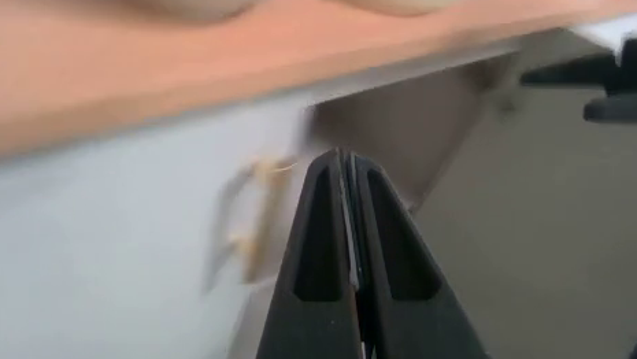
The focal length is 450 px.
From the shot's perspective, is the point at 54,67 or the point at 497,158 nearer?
the point at 54,67

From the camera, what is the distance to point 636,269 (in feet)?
1.770

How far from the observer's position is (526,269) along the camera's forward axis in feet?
2.085

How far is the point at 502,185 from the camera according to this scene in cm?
62.5

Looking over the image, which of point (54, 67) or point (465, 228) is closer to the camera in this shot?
point (54, 67)

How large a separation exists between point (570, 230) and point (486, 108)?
19.2 centimetres

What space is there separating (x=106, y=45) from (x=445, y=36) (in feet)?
0.914

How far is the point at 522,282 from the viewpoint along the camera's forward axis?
64.7 centimetres

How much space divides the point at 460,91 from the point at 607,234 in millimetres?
258

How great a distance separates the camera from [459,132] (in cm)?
64.3

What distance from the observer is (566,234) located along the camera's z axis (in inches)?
23.05

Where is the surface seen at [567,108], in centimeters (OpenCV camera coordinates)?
(29.8, -8.4, 53.9)

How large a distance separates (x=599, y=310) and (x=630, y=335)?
44 mm

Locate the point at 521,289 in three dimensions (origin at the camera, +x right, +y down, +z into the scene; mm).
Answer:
(295, 161, 651)

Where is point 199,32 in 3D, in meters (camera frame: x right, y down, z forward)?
(-0.066, -0.081, 0.248)

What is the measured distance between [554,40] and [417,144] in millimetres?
238

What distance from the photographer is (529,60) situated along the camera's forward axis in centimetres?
55.1

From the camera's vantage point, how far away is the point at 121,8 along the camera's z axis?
231 mm

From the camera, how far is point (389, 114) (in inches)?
28.13

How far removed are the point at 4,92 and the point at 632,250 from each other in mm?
630
